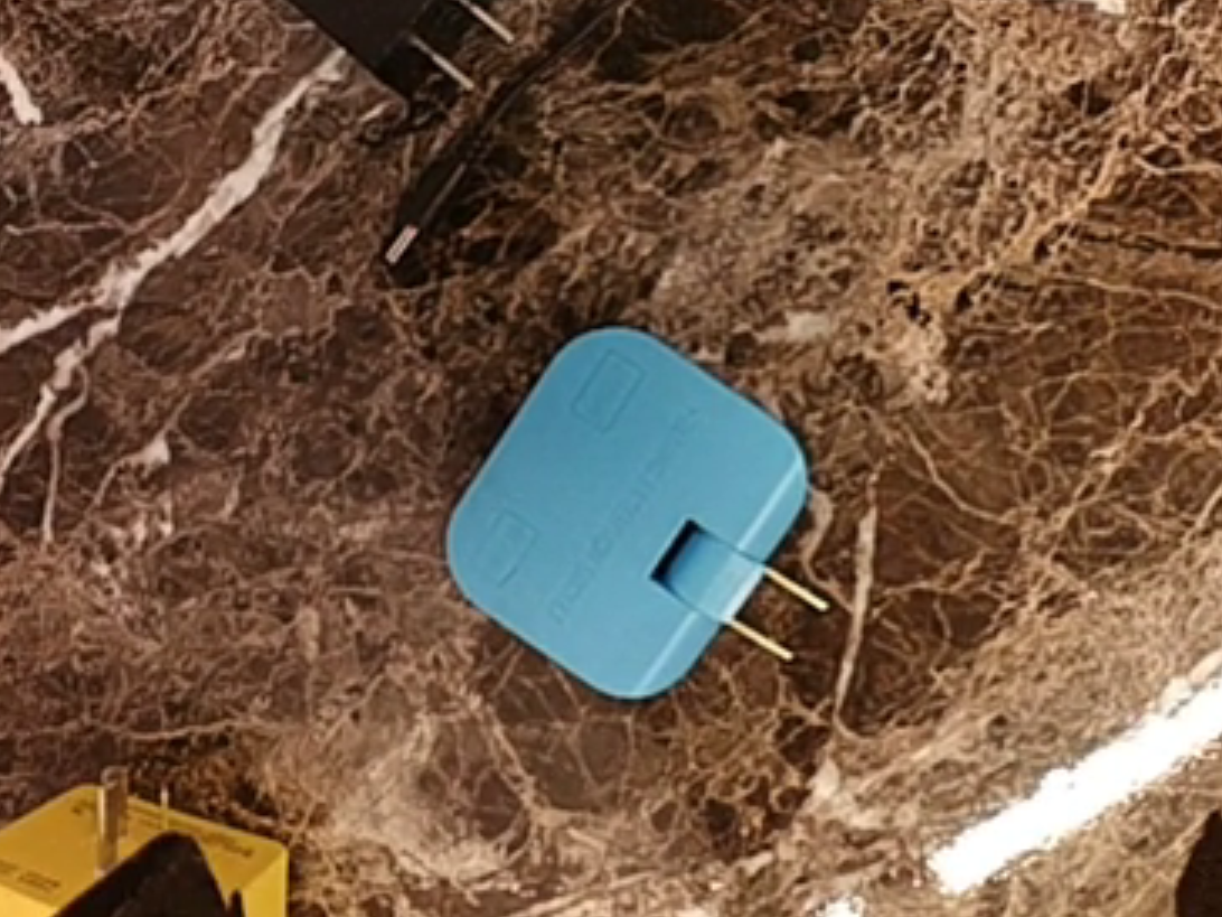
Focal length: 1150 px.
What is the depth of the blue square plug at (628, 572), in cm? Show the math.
True size ≈ 6.4 cm
Edge pixels: (567, 666), (744, 400)
Size in pixels = √((744 - 567)² + (666 - 400)²) = 320 px
Distance from the camera = focal length × true size / size in pixels = 1150 × 6.4 / 320 = 23.0 cm
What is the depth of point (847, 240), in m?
0.24
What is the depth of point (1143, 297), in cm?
23.1
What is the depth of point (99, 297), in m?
0.25
